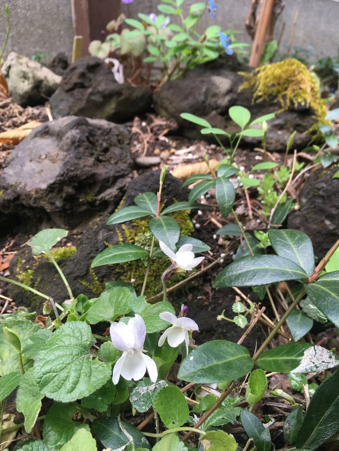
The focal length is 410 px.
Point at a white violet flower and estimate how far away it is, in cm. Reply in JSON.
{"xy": [132, 350], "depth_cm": 15.8}
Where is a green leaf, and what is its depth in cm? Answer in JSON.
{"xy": [259, 271], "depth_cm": 16.3}
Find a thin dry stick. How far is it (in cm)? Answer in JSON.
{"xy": [284, 189], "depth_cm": 27.2}
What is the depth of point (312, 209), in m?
0.245
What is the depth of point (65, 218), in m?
0.264
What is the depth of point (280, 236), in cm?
17.5
